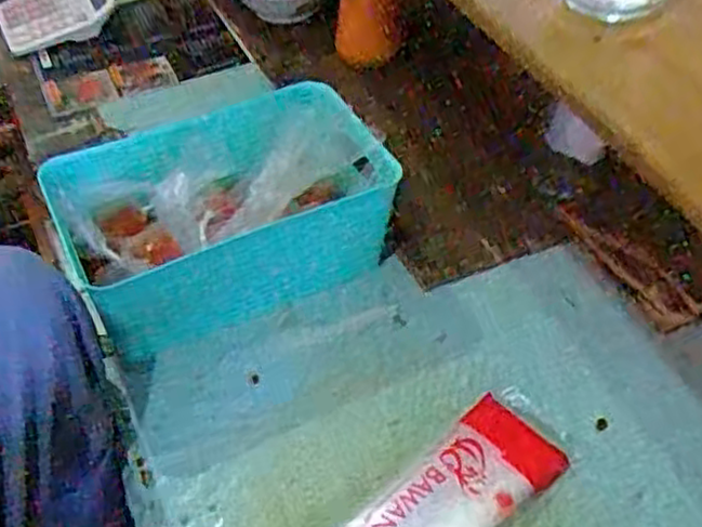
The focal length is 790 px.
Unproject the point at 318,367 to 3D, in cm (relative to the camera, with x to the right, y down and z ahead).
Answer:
(-2.7, 8.7, 65.9)

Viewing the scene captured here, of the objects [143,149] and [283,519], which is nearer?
[283,519]

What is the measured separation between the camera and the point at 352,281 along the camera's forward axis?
722 mm

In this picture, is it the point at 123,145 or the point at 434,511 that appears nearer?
the point at 434,511

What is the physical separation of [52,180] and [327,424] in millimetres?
304

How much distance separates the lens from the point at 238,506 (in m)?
0.568

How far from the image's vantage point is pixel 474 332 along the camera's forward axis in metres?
0.698

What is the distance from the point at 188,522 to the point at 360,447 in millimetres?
144

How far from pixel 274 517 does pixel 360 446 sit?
91mm

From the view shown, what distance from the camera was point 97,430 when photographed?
54.5 centimetres

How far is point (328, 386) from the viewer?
650 millimetres

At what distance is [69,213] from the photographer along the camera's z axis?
0.666 m

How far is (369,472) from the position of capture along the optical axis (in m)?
0.596

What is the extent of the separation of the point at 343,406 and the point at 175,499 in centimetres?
15.5

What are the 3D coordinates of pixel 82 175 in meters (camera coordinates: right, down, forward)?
(-0.224, -0.074, 0.643)

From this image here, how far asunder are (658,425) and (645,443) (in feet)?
0.071

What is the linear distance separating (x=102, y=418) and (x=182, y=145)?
25.2 cm

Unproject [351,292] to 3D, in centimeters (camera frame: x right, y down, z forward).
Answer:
(0.0, 2.6, 71.3)

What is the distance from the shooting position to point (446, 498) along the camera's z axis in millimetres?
573

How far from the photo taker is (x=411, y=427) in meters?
0.630

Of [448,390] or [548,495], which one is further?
[448,390]
